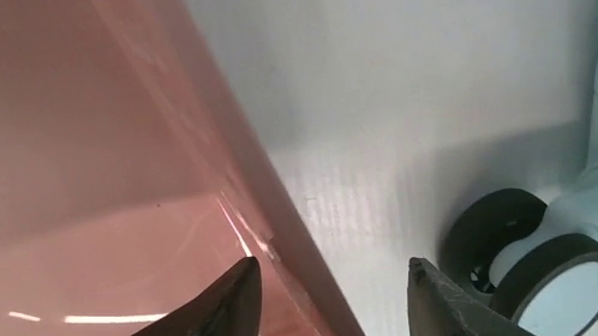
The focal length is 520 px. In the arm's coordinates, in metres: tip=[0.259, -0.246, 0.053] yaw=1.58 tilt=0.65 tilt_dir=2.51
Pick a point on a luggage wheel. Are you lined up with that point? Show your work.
Luggage wheel: at (548, 288)
Spot straight below the gripper: (285, 216)
Error right in the picture: about 0.081 m
Error up in the picture: about -0.025 m
Picture right, in the arm's axes = (cos(yaw), sin(yaw)) = (cos(1.58), sin(1.58)) = (-0.009, 1.000)
Picture up, in the arm's axes = (-sin(yaw), cos(yaw)) = (-1.000, -0.009)
Move = error right * picture right + error up * picture up = 0.081 * (-0.009, 1.000) + (-0.025) * (-1.000, -0.009) = (0.024, 0.081) m
New position = tip + move = (0.259, -0.246) + (0.024, 0.081) = (0.283, -0.165) m
Length of the move = sqrt(0.024^2 + 0.081^2) = 0.084 m
Lined up (within 0.02 m)? 0.084 >= 0.02, so no
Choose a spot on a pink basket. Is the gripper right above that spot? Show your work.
Pink basket: at (7, 96)
Spot straight below the gripper: (285, 216)
Error right in the picture: about -0.078 m
Error up in the picture: about 0.049 m
Picture right, in the arm's axes = (cos(yaw), sin(yaw)) = (cos(1.58), sin(1.58)) = (-0.009, 1.000)
Picture up, in the arm's axes = (-sin(yaw), cos(yaw)) = (-1.000, -0.009)
Move = error right * picture right + error up * picture up = -0.078 * (-0.009, 1.000) + 0.049 * (-1.000, -0.009) = (-0.048, -0.078) m
New position = tip + move = (0.259, -0.246) + (-0.048, -0.078) = (0.211, -0.324) m
Length of the move = sqrt((-0.048)^2 + (-0.078)^2) = 0.092 m
Lined up (within 0.02 m)? 0.092 >= 0.02, so no
